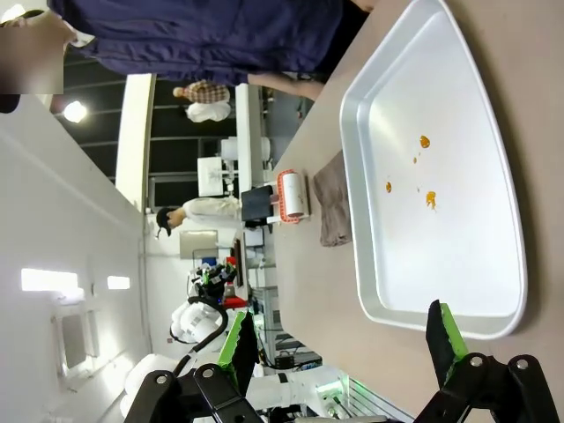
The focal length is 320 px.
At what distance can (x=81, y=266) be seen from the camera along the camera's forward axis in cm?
298.3

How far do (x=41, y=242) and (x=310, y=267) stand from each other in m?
2.495

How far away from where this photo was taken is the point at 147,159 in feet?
19.388

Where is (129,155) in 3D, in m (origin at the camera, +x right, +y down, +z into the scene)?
(-2.809, -1.251, 5.617)

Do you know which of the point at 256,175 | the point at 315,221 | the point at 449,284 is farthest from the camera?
the point at 256,175

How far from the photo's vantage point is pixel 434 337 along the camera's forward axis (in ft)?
0.379

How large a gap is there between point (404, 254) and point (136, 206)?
5.841m

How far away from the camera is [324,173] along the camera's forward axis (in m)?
0.628

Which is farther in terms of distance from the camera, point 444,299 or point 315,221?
point 315,221

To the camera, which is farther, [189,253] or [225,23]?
[189,253]

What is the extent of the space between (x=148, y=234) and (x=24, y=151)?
3980 millimetres

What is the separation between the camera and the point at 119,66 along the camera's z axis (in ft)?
2.080

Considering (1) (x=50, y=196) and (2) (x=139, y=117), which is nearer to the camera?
(1) (x=50, y=196)

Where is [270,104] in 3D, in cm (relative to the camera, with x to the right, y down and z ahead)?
(-9.3, -169.1, 445.5)

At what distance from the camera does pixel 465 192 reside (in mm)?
279

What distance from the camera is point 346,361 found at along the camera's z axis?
57.2 cm

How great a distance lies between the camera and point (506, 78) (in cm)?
20.7

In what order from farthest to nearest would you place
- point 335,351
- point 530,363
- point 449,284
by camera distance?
1. point 335,351
2. point 449,284
3. point 530,363

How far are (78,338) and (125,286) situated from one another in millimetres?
1834

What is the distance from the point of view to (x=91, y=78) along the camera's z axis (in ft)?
17.413

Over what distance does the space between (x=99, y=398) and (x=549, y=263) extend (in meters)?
3.784

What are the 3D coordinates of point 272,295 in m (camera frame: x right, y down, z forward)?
(-0.036, 0.573, 2.433)

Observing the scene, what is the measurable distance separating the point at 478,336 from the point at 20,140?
109.38 inches
